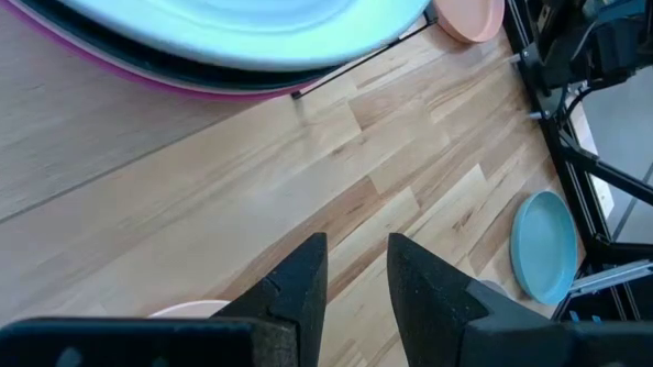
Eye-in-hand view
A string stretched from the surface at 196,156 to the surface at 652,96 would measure 4.55 metres.
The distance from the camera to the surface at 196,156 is 0.31 metres.
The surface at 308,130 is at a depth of 0.37 metres.
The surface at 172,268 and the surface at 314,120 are 0.20 metres apart.
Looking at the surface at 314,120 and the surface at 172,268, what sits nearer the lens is the surface at 172,268.
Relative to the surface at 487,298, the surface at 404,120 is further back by 0.38 metres.
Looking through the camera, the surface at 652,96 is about 3.38 metres away.
